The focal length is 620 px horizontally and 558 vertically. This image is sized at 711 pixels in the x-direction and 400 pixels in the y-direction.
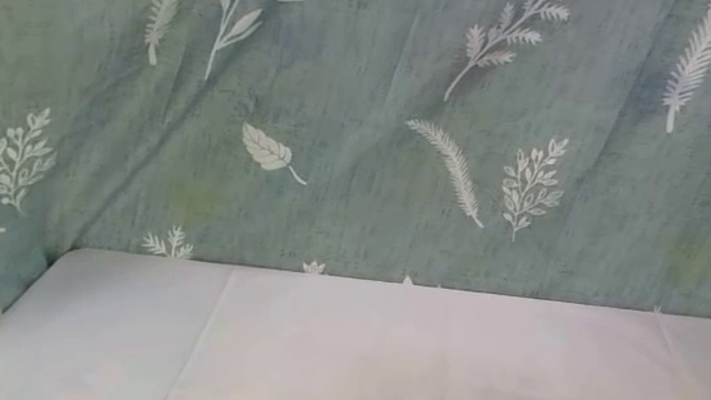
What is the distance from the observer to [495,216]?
75.8 cm

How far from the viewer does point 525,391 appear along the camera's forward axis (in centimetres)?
65.9

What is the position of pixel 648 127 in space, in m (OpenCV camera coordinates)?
(0.340, -0.093, 0.679)

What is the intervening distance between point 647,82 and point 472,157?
0.219 metres

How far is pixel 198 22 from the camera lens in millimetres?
672

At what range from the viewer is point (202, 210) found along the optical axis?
2.663ft

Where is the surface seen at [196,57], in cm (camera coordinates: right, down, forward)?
(-17.0, -17.1, 67.4)

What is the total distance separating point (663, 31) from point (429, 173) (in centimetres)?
31.6

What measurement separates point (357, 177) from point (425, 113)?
0.404ft

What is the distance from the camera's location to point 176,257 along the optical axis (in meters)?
0.847

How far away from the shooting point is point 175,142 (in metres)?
0.776

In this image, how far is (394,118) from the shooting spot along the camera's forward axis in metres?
0.685

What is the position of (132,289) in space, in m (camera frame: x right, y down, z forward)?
(-0.265, 0.117, 0.794)

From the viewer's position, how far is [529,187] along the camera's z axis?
0.729 meters

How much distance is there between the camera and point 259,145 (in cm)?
75.2
